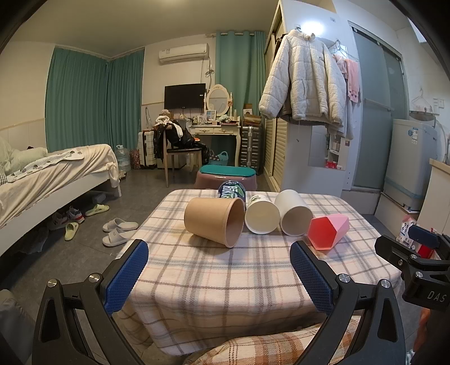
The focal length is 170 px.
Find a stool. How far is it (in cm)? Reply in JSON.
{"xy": [211, 176], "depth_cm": 88.3}
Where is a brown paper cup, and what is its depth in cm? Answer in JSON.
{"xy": [216, 219], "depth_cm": 27.8}
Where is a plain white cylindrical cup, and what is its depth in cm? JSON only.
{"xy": [296, 214], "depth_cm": 31.1}
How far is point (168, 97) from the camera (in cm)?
259.2
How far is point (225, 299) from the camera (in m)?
0.197
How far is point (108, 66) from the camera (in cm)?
243.0
